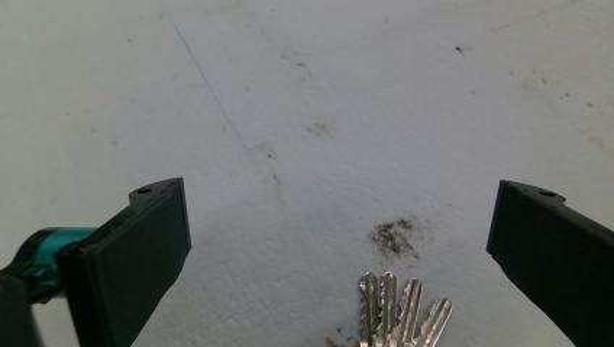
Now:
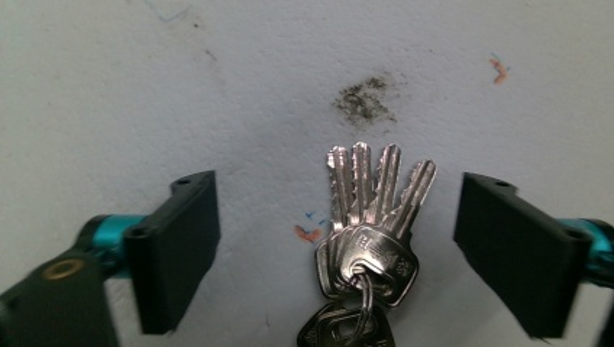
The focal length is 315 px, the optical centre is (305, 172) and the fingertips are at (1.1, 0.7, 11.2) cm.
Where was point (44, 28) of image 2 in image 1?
[157, 139]
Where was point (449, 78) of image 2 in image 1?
[465, 229]
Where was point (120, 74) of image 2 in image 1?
[205, 183]
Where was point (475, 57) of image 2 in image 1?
[487, 215]
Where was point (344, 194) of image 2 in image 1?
[372, 316]
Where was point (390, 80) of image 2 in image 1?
[416, 223]
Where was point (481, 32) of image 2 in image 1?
[491, 196]
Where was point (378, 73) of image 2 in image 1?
[407, 216]
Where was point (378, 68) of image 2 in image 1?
[407, 212]
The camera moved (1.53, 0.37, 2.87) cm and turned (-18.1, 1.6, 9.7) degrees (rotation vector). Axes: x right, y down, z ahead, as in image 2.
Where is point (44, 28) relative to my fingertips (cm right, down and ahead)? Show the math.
Match in image 1: (157, 139)
Lens distortion: small
With the camera's turn undone = (157, 139) rotated by (18.1, -1.6, -9.7) degrees = (122, 60)
Parallax in x = 122 - 44 = 78 px
Pixels from centre = 122 - 305 = -183 px
Depth = (focal length * move right - pixels from centre * move ahead) / parallax = (315 * 1.53 - (-183) * 2.87) / 78 = (481.95 - (-525.21)) / 78 = 1007.16 / 78 = 12.9 cm
Right of the camera ~ -10.8 cm
Down from the camera ~ -6.0 cm
From the fingertips = (right, down, depth) - fingertips = (-10.8, -6.0, 12.9) - (1.1, 0.7, 11.2) = (-11.9, -6.7, 1.7) cm
Between the fingers? no
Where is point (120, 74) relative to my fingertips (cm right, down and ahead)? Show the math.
Match in image 1: (205, 183)
Lens distortion: small
With the camera's turn undone = (205, 183) rotated by (18.1, -1.6, -9.7) degrees = (187, 100)
Parallax in x = 187 - 120 = 67 px
Pixels from centre = 187 - 305 = -118 px
Depth = (focal length * move right - pixels from centre * move ahead) / parallax = (315 * 1.53 - (-118) * 2.87) / 67 = (481.95 - (-338.66)) / 67 = 820.61 / 67 = 12.2 cm
Right of the camera = (x - centre x) * depth / focal length = (120 - 305) * 12.2 / 315 = -7.2 cm
Down from the camera = (y - centre y) * depth / focal length = (74 - 172) * 12.2 / 315 = -3.8 cm
From the fingertips = (right, down, depth) - fingertips = (-7.2, -3.8, 12.2) - (1.1, 0.7, 11.2) = (-8.3, -4.5, 1.0) cm
Between the fingers? no
